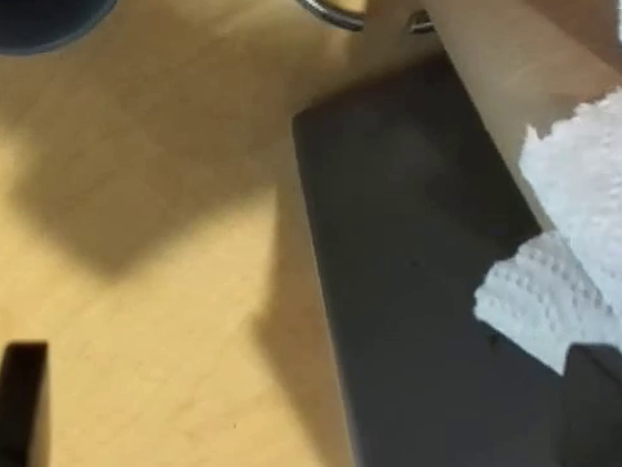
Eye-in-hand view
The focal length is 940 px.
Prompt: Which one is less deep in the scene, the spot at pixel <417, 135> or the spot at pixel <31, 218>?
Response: spot at pixel <417, 135>

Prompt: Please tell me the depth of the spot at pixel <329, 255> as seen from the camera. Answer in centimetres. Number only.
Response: 37.5

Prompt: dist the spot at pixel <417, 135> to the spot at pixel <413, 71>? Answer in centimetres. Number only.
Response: 5.8

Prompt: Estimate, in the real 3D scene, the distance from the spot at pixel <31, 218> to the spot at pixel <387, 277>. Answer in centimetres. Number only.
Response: 23.0

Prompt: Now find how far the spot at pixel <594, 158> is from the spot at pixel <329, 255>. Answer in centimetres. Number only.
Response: 18.2

